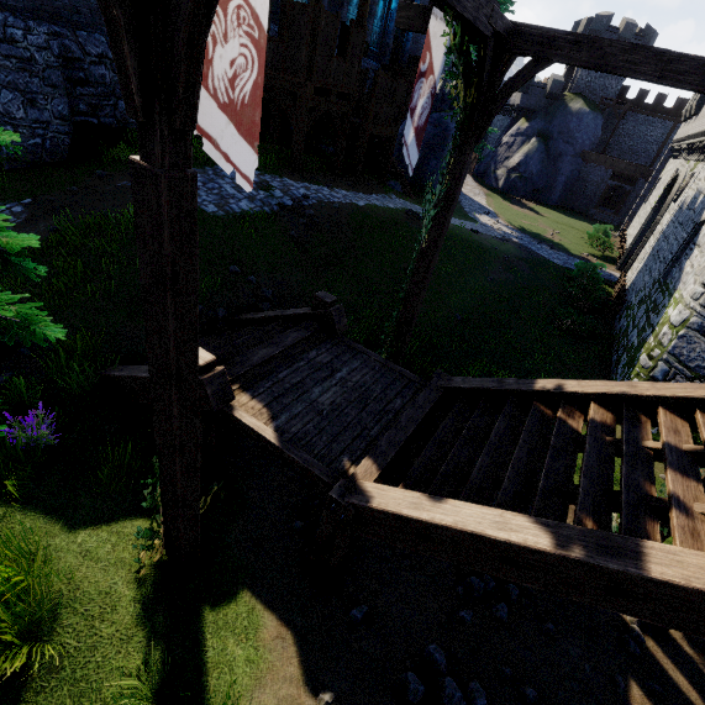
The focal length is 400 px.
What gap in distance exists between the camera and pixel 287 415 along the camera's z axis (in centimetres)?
586

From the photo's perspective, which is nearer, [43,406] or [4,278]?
[43,406]

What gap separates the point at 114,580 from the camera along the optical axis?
4.61 meters

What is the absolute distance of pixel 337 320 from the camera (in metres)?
7.73

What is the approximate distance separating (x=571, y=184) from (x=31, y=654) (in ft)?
172

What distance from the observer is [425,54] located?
17.3 feet

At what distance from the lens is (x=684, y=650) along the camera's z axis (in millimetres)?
6593

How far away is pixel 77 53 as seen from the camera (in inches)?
504

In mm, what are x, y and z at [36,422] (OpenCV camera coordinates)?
(-4681, 1041, 6002)

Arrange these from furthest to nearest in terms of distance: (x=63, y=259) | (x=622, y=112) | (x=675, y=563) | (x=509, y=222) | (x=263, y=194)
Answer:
(x=622, y=112), (x=509, y=222), (x=263, y=194), (x=63, y=259), (x=675, y=563)

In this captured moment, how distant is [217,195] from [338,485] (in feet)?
33.9

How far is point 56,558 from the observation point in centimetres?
466

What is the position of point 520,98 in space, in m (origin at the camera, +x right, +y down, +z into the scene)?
(19.62, -29.68, 45.24)

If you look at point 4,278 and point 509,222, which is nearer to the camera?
point 4,278

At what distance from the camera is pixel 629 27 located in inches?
1522

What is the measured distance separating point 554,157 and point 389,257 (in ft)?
127

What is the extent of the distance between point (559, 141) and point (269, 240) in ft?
145

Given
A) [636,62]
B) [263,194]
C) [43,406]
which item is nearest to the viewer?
[636,62]

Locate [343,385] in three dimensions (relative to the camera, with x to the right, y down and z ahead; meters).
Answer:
(-0.14, 0.56, 6.69)

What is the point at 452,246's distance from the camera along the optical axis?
62.9 ft

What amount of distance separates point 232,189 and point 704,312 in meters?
13.7

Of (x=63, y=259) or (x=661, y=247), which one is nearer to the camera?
(x=63, y=259)

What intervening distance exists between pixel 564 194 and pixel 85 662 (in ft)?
171
